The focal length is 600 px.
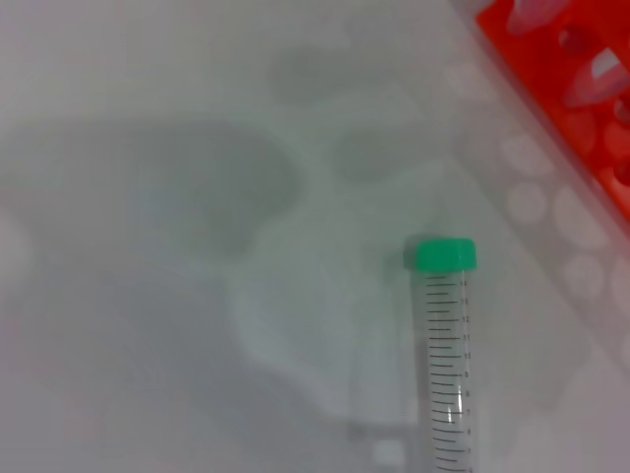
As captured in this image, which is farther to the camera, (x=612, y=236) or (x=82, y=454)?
(x=612, y=236)

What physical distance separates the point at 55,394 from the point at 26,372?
1.2 centimetres

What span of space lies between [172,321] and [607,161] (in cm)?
17.4

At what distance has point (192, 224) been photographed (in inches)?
8.57

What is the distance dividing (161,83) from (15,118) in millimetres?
52

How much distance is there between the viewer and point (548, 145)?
0.245 meters

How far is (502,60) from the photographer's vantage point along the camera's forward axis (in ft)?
0.806

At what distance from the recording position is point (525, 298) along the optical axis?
0.771 ft

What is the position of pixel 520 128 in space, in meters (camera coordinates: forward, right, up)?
(0.243, 0.085, 0.044)

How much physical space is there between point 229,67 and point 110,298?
0.313 feet

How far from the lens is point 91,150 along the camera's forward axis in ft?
0.706

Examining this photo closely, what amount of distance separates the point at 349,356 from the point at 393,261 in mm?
39

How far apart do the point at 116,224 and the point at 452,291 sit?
12.6 cm

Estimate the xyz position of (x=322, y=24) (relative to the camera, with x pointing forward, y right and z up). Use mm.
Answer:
(235, 5, 84)

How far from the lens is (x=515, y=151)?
24.2 cm

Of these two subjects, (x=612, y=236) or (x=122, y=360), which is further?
(x=612, y=236)

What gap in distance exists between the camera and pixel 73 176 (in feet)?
0.700

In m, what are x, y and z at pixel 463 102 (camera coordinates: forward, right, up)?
(0.241, 0.062, 0.054)

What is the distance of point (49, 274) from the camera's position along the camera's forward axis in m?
0.208

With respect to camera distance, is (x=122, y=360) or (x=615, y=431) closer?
(x=122, y=360)

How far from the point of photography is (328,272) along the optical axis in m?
0.224
